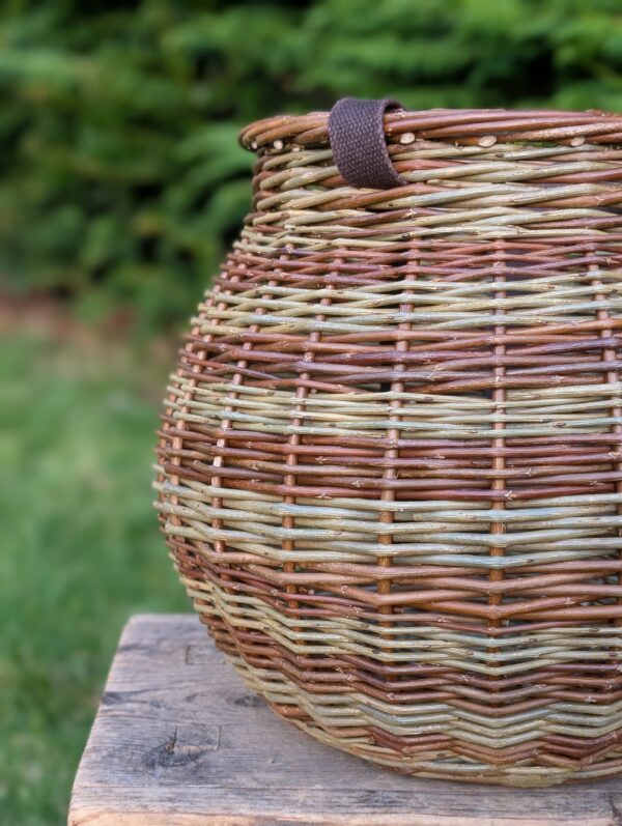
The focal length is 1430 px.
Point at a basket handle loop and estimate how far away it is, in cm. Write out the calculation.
Location: (363, 143)
Endpoints: (350, 97), (375, 189)
Apparent size = √((375 - 350)² + (189 - 97)²) = 95 px
Physical size ≈ 4.4 cm
Distance = focal length · physical size / apparent size = 1430 · 4.4 / 95 = 66.2 cm
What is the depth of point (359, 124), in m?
0.660
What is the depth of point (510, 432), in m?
0.638
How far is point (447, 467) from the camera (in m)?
0.642
